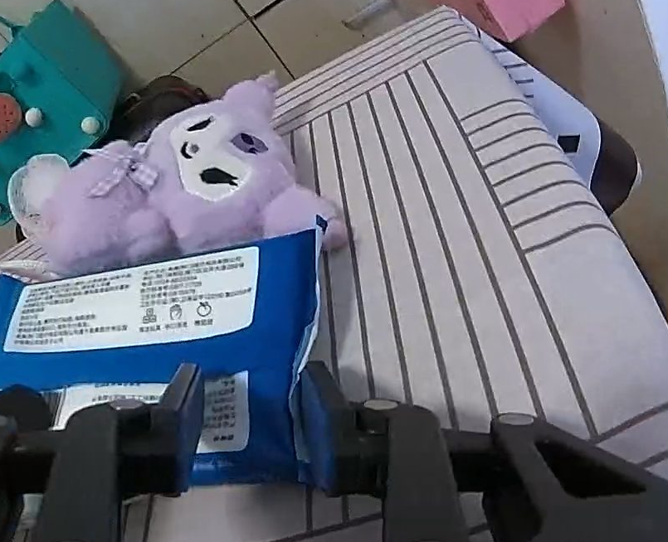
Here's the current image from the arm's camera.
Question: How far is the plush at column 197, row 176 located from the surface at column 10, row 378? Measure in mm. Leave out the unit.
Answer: 98

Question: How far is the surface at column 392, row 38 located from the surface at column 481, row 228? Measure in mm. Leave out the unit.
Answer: 160

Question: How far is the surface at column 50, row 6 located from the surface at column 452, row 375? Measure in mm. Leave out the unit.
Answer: 938

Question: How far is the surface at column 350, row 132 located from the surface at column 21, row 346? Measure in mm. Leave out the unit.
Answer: 156

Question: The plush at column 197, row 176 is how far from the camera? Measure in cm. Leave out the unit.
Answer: 21.7

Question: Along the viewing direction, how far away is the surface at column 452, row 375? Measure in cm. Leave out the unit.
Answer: 15.0

